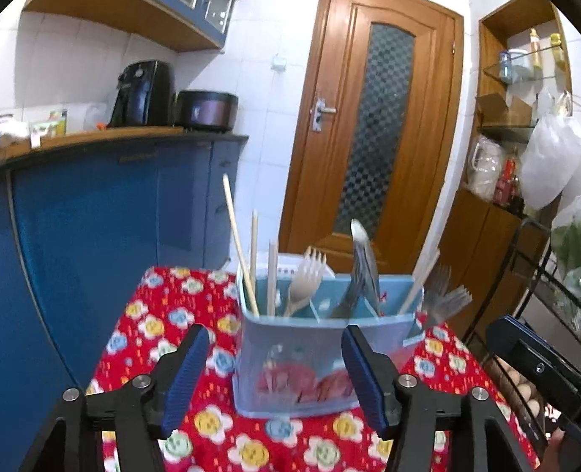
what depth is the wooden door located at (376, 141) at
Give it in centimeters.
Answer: Maybe 130.1cm.
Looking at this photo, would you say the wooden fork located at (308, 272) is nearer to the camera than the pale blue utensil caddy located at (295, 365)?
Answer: No
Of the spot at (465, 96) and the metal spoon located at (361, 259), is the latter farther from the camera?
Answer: No
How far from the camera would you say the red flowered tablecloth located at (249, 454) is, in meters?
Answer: 0.181m from the camera.
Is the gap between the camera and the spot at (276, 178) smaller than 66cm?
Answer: No
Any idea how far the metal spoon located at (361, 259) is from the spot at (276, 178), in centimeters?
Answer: Approximately 126.5cm.
